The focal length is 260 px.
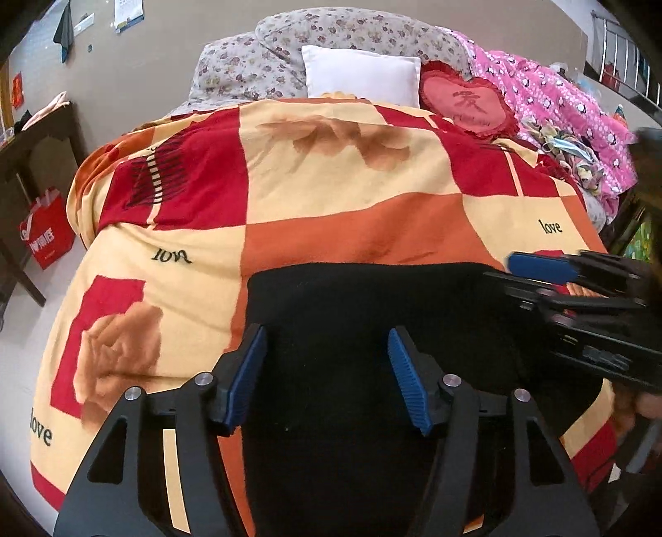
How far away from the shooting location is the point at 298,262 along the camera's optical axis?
0.696ft

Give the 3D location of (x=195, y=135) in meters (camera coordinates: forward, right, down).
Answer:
(0.272, -0.177, -0.180)

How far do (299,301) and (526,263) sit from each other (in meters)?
0.162

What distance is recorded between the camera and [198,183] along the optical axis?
0.878ft

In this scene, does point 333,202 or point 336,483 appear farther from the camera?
point 333,202

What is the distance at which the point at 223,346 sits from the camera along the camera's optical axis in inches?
6.34

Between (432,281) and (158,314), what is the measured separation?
0.202 meters

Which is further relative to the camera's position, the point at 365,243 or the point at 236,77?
the point at 236,77

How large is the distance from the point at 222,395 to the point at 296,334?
0.052 meters

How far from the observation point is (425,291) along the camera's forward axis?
13.0 cm

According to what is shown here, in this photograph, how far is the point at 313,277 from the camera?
0.139 meters

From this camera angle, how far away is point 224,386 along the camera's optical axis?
0.242 ft

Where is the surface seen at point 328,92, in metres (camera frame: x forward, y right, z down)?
(0.620, 0.001, -0.527)

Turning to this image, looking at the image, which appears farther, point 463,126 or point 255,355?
point 463,126

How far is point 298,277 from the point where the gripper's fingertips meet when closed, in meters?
0.037

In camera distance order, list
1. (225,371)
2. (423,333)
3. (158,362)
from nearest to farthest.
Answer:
(225,371), (423,333), (158,362)

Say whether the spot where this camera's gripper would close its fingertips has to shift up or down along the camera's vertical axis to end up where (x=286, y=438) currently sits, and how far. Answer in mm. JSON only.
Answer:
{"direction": "down", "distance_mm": 40}

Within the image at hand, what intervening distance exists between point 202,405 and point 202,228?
0.705ft

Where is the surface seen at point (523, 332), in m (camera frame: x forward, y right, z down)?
(0.116, 0.116, 0.037)

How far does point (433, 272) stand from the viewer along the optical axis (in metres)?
0.135

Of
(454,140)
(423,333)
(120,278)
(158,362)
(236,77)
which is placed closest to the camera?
(423,333)

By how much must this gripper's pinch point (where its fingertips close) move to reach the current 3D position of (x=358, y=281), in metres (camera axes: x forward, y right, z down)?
(0.002, 0.016, -0.029)

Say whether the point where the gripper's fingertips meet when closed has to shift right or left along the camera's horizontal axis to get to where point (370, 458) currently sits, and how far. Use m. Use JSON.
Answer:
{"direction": "right", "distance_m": 0.020}

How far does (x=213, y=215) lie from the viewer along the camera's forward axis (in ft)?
0.825

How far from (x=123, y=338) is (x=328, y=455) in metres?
0.179

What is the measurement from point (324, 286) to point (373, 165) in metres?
0.204

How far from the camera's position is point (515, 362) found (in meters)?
0.111
